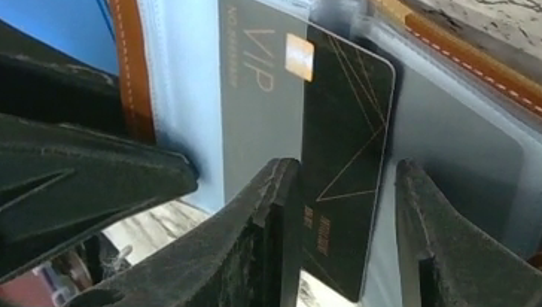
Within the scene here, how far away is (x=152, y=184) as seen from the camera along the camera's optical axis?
8.17 inches

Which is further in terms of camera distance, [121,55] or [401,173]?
[121,55]

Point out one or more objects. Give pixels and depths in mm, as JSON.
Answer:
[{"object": "dark card", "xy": [346, 111], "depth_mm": 157}]

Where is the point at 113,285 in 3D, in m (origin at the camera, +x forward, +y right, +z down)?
(0.085, -0.019, 0.016)

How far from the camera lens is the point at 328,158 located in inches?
6.68

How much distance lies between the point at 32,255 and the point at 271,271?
0.449 ft

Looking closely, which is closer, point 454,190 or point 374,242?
point 454,190

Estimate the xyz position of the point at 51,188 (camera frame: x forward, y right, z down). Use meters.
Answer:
(0.208, -0.065, 0.010)

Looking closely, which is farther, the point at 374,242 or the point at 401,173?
the point at 374,242

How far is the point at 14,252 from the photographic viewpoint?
0.733 feet

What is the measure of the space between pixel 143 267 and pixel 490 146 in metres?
0.07

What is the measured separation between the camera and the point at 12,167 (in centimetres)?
20.3

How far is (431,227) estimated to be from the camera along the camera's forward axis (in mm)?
99

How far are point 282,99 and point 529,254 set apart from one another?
7.4 centimetres

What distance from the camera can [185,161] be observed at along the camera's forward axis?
209mm

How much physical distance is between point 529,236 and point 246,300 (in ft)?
0.22

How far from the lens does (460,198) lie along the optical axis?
14.1cm

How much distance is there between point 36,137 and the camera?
0.20 metres
